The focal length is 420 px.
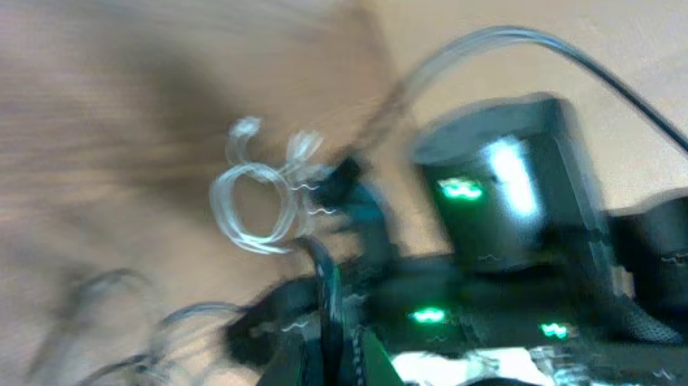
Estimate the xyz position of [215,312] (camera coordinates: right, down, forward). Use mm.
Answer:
(-139, 129, 447)

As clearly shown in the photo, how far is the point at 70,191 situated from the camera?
372 mm

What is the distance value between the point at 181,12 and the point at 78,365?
0.419m

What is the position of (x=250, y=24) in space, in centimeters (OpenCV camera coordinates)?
(-13.8, -24.8, 62.4)

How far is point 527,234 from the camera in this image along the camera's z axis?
176 mm

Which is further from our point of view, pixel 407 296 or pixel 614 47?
pixel 614 47

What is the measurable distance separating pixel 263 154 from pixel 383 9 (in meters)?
0.545

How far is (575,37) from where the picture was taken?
74.2cm

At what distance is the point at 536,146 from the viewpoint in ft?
0.540

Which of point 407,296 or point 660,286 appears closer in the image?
point 660,286

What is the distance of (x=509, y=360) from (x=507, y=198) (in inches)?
3.82

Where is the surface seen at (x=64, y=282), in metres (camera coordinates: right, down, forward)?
(-0.238, 0.076, 0.348)

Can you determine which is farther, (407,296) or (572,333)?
(407,296)

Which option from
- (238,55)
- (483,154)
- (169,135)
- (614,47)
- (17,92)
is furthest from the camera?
(614,47)

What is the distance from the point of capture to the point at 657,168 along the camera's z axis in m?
0.712

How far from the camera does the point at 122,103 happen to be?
436mm

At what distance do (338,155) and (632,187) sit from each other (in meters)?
0.511

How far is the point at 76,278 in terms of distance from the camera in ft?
1.164

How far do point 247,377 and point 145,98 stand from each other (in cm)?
32.6

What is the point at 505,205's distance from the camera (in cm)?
17.1

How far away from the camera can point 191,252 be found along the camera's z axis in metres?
0.446

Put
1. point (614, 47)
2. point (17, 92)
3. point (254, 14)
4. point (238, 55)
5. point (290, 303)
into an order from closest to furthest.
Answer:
point (290, 303) < point (17, 92) < point (238, 55) < point (254, 14) < point (614, 47)

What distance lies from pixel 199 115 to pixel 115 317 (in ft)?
0.822
